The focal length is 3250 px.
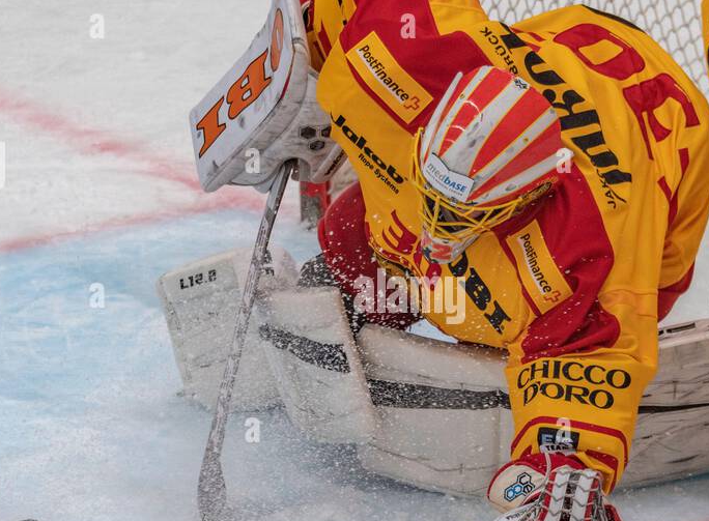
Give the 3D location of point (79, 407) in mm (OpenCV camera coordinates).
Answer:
(-513, 275, 6075)

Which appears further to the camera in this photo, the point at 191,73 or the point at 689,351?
the point at 191,73

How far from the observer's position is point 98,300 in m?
7.01

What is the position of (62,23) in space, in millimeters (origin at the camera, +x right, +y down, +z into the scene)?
(-890, -724, 9968)

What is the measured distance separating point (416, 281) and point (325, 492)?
40 cm

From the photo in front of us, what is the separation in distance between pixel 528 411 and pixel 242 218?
11.1 ft

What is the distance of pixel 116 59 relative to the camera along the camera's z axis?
963 cm

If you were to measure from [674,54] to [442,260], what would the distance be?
4.29 meters

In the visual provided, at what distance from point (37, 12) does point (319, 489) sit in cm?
478

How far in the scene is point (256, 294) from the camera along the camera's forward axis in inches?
219

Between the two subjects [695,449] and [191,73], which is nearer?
[695,449]

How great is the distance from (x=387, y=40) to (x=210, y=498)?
0.79 meters

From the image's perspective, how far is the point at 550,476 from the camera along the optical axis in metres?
4.49

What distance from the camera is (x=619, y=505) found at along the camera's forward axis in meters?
5.50

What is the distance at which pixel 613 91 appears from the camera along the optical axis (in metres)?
4.99

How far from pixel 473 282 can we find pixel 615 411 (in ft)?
1.66

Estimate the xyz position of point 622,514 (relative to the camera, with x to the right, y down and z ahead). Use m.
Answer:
(0.45, 0.43, 5.45)

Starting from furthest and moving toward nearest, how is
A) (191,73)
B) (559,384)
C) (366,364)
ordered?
(191,73), (366,364), (559,384)

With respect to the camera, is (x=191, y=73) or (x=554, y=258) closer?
(x=554, y=258)

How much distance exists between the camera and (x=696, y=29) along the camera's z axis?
9.14 meters

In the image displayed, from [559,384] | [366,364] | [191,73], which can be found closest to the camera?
[559,384]

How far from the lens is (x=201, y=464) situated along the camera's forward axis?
5611 millimetres

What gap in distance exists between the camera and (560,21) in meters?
5.44
